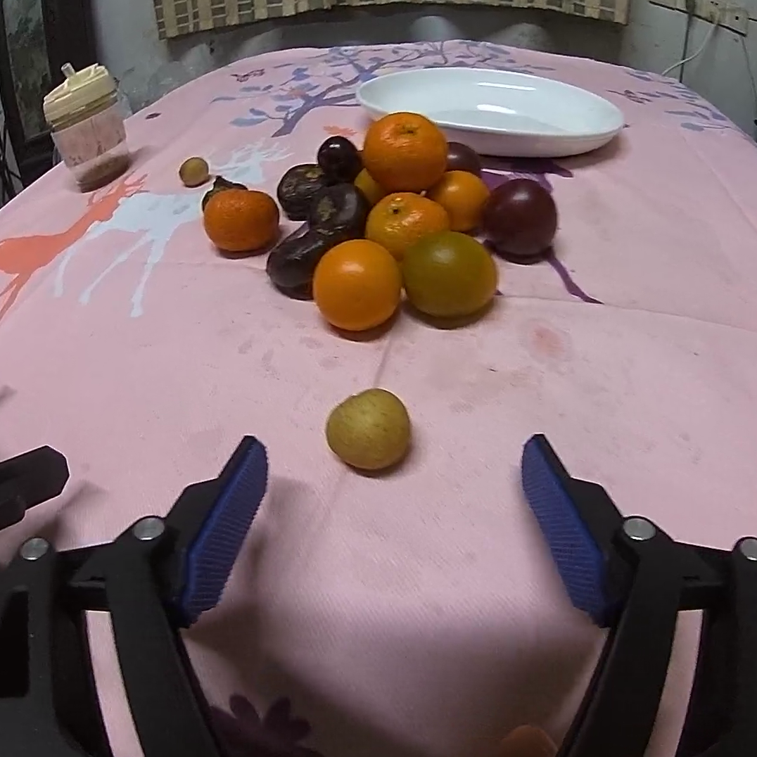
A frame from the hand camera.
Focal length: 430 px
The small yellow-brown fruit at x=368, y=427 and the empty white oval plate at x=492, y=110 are 40 centimeters apart.
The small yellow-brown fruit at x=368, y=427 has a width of 3 centimeters.
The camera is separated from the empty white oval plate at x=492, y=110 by 41 centimeters.
